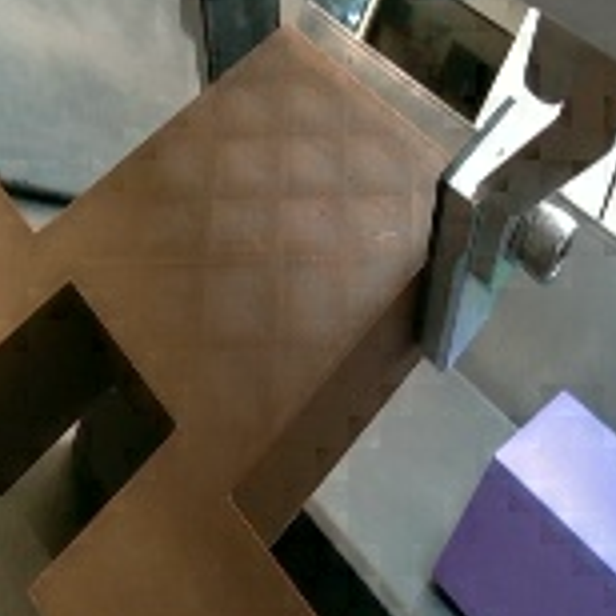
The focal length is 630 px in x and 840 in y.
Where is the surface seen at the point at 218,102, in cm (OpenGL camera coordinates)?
(-1.9, 3.3, -13.6)

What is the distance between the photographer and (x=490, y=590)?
252 millimetres

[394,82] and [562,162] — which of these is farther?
[394,82]

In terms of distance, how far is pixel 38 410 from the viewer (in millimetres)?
122

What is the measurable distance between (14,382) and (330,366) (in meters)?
0.059

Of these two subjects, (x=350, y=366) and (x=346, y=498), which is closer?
(x=350, y=366)

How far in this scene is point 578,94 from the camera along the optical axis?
0.091m

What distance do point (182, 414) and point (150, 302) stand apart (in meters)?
0.019

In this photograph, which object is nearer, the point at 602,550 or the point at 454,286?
the point at 454,286

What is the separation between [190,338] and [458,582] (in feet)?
0.623

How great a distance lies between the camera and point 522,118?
0.342 ft

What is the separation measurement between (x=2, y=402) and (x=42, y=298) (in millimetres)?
17

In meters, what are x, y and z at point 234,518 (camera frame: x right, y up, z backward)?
(-0.011, -0.024, -0.093)

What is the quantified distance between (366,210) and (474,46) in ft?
9.125

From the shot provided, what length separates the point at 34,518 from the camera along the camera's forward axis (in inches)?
6.52

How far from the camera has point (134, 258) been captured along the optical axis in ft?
0.385

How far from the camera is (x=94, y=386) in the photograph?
0.430ft

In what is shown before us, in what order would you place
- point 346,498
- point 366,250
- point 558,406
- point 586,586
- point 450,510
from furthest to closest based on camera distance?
point 558,406
point 450,510
point 346,498
point 586,586
point 366,250

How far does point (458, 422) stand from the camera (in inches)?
17.99

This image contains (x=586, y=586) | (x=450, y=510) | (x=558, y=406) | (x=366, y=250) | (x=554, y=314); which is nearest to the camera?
(x=366, y=250)

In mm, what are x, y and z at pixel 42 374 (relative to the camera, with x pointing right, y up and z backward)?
(-51, -10, -119)

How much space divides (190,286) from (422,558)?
0.668 ft

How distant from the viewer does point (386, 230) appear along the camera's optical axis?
12.0 cm
